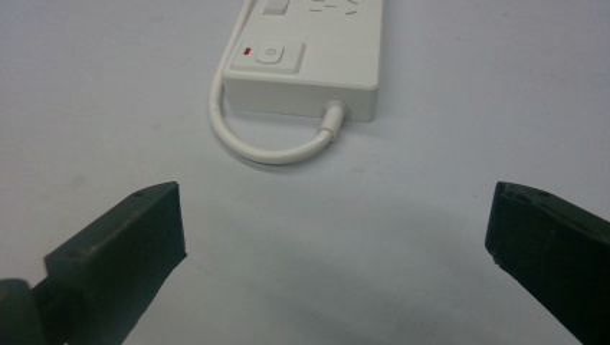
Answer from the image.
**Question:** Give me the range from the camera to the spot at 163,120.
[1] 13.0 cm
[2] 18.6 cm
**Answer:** 2

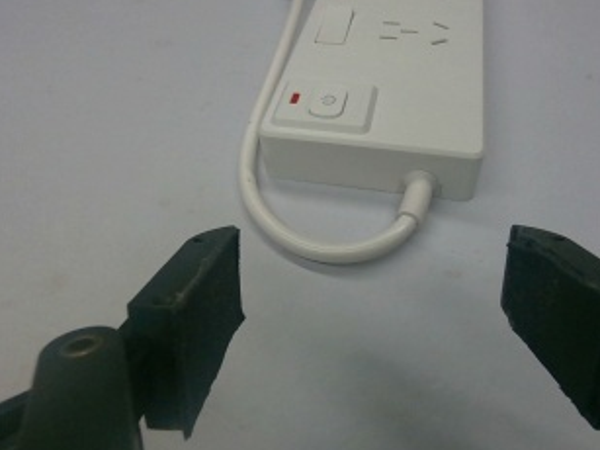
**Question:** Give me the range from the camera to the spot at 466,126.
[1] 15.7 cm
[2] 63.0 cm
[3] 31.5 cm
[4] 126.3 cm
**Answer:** 1

